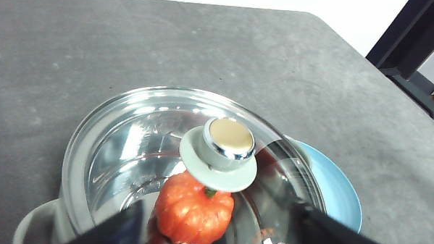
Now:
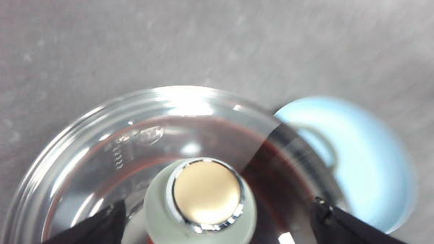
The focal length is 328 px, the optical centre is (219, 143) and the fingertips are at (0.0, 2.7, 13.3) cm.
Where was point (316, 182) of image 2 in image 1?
[302, 191]
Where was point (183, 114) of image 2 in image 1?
[201, 112]
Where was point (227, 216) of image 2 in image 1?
[244, 152]
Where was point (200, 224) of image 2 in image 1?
[227, 151]
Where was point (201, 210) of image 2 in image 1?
[227, 146]
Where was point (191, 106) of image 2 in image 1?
[210, 106]
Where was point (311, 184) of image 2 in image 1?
[297, 192]
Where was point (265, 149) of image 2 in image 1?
[264, 154]
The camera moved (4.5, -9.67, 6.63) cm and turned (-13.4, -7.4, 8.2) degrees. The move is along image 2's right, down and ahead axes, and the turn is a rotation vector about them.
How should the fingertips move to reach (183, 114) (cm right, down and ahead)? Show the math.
In image 1: (201, 112)
Lens distortion: small
Corrected for the turn = (201, 112) rotated by (13.4, 7.4, -8.2) degrees = (233, 31)
Parallax in y = 31 − 114 = -83 px
Pixels from centre = 31 − 143 = -112 px
Depth = (focal length × move down − pixels from centre × move ahead) / parallax = (328 × (-9.67) − (-112) × 6.63) / (-83) = (-3171.76 − (-742.56)) / (-83) = -2429.2 / (-83) = 29.3 cm
Right of the camera = (x − centre x) × depth / focal length = (183 − 219) × 29.3 / 328 = -3.2 cm
Down from the camera = (y − centre y) × depth / focal length = (114 − 143) × 29.3 / 328 = -2.6 cm
Offset = (right, down, depth) − fingertips = (-3.2, -2.6, 29.3) − (0.0, 2.7, 13.3) = (-3.2, -5.3, 16.0) cm
Would the fingertips close on that exact spot? no
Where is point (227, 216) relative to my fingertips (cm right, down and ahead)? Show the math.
In image 1: (244, 152)
Lens distortion: small
Corrected for the turn = (244, 152) rotated by (13.4, 7.4, -8.2) degrees = (284, 67)
Parallax in y = 67 − 216 = -149 px
Pixels from centre = 67 − 143 = -76 px
Depth = (focal length × move down − pixels from centre × move ahead) / parallax = (328 × (-9.67) − (-76) × 6.63) / (-149) = (-3171.76 − (-503.88)) / (-149) = -2667.88 / (-149) = 17.9 cm
Right of the camera = (x − centre x) × depth / focal length = (227 − 219) × 17.9 / 328 = 0.4 cm
Down from the camera = (y − centre y) × depth / focal length = (216 − 143) × 17.9 / 328 = 4.0 cm
Offset = (right, down, depth) − fingertips = (0.4, 4.0, 17.9) − (0.0, 2.7, 13.3) = (0.4, 1.3, 4.6) cm
Would the fingertips close on that exact spot? no
